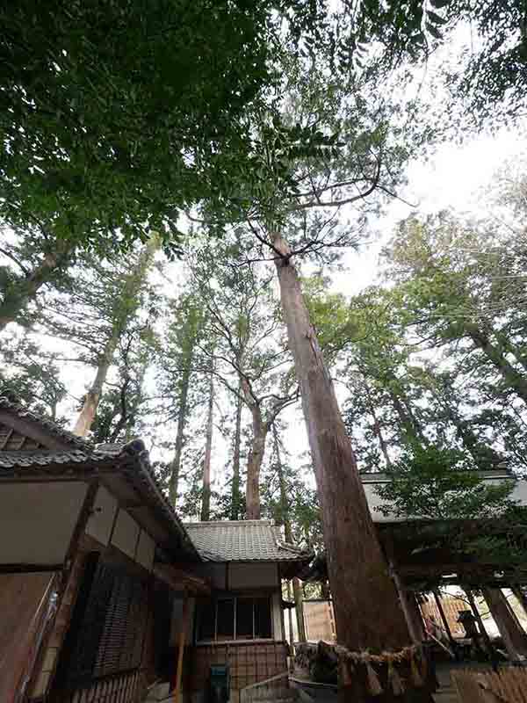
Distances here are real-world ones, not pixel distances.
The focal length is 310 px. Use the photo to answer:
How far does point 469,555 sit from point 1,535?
8.74 m

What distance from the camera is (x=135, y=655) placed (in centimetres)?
504

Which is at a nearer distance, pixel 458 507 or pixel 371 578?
pixel 371 578

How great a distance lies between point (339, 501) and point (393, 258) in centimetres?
1222

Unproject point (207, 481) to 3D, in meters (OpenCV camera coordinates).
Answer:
(-2.50, 5.80, 14.07)

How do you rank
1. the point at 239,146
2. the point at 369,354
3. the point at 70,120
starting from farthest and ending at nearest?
the point at 369,354
the point at 239,146
the point at 70,120

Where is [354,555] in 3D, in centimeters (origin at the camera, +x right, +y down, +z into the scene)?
(84, 188, 290)

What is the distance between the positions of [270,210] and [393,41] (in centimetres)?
185

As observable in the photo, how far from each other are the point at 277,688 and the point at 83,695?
472 cm

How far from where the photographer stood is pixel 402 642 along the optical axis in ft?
8.00

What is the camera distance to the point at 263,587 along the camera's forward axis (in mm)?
7438

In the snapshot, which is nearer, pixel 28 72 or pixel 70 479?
pixel 28 72

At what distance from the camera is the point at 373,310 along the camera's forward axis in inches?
424

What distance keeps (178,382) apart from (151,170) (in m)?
11.9

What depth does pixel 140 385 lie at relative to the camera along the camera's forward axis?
13.2m

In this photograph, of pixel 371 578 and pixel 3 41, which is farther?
pixel 371 578

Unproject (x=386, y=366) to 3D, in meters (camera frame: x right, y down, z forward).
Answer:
(4.29, 0.53, 10.92)

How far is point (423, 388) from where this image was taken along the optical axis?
50.8 ft

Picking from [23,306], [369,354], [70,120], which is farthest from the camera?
[369,354]

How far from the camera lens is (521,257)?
787cm

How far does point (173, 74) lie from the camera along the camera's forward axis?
244cm

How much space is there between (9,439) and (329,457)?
5.06 metres

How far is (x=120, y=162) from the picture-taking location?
2.71 metres
